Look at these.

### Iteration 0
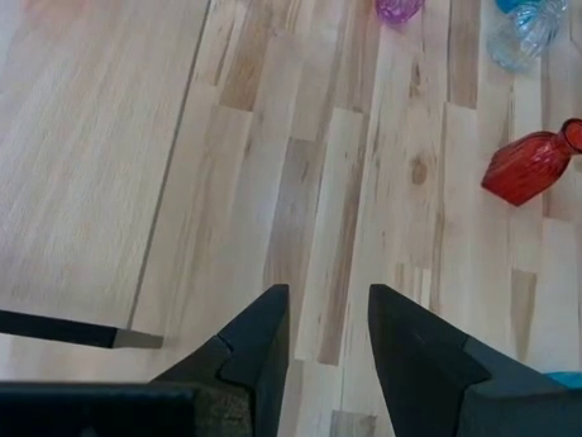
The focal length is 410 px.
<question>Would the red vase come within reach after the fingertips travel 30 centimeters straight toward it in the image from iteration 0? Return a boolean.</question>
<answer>False</answer>

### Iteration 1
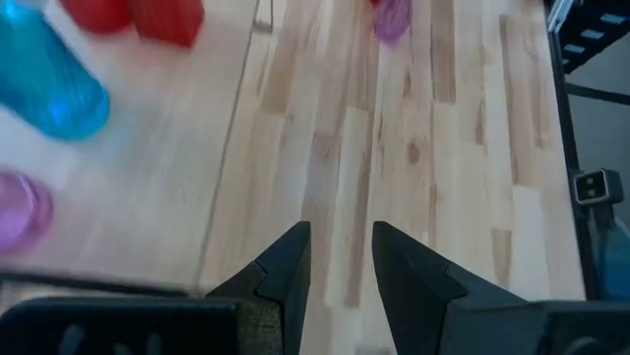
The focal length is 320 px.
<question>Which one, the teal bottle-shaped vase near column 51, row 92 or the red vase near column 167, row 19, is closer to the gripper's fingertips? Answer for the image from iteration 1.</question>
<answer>teal bottle-shaped vase</answer>
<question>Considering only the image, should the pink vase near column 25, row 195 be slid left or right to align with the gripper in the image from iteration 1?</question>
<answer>right</answer>
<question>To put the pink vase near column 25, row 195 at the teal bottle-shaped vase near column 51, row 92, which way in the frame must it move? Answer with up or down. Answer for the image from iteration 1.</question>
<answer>up</answer>
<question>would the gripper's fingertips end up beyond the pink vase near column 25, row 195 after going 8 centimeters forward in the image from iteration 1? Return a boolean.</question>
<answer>False</answer>
